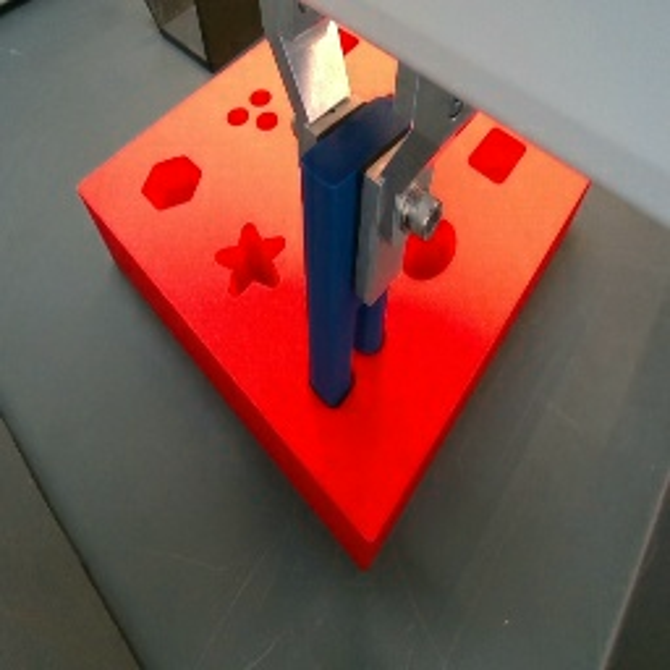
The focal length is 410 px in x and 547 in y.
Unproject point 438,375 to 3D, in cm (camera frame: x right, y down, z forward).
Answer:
(5.1, 1.3, 18.9)

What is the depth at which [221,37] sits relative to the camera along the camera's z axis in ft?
1.205

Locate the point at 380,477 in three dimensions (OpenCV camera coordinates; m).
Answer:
(0.022, 0.043, 0.170)

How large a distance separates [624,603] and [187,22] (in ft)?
1.580

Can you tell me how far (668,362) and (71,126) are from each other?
18.13 inches

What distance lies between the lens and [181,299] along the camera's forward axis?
0.209 metres

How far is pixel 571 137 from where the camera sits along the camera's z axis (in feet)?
0.195

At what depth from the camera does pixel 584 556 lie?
7.90 inches

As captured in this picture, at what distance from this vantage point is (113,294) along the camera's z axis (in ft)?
0.895

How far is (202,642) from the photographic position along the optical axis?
7.44 inches

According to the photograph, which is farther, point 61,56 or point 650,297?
point 61,56

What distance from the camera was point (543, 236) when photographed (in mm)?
221

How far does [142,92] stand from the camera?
36.6cm

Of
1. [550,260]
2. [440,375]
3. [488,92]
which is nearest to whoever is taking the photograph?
[488,92]

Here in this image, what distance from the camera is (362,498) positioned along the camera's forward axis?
16.7 centimetres

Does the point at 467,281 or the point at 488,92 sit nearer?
the point at 488,92

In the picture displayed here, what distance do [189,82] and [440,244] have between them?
26.9 cm

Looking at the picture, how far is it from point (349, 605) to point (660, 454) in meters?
0.180

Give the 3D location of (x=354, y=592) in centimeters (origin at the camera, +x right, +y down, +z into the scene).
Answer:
(1.3, 9.2, 19.6)

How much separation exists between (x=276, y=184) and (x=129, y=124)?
18.8 cm

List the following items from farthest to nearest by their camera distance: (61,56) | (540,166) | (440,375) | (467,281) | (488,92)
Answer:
(61,56), (540,166), (467,281), (440,375), (488,92)

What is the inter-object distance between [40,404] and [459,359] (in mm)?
238
